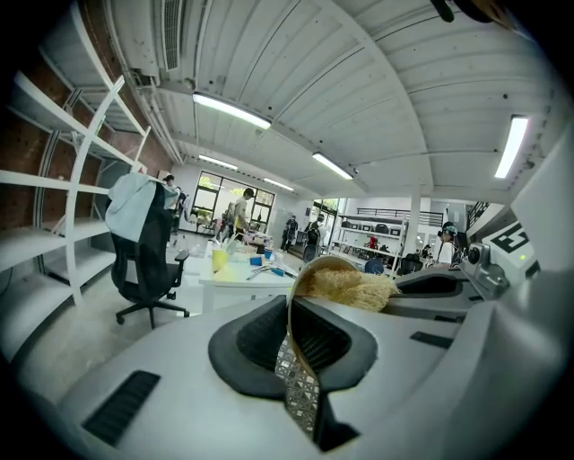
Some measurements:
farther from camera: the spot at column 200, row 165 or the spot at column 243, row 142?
the spot at column 200, row 165

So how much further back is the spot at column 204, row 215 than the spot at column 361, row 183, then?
approx. 1.00 m

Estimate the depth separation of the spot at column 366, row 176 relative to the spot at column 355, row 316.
approx. 3.10 m

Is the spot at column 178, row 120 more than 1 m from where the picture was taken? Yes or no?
yes

